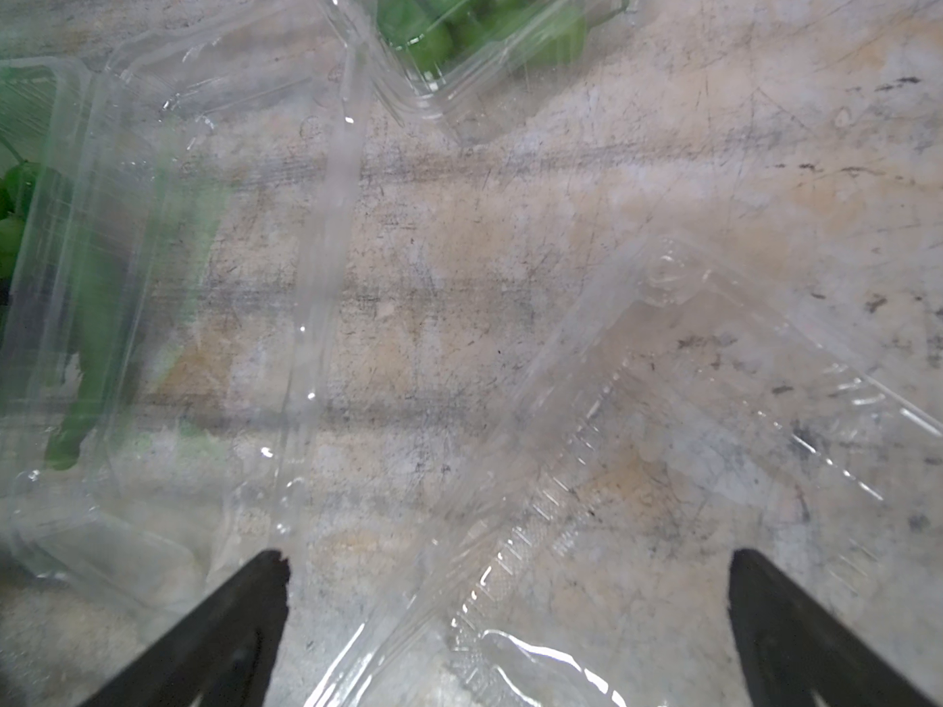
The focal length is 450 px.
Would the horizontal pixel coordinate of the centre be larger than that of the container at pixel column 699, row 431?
no

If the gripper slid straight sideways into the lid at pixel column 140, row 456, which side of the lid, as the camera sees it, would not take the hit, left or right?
left

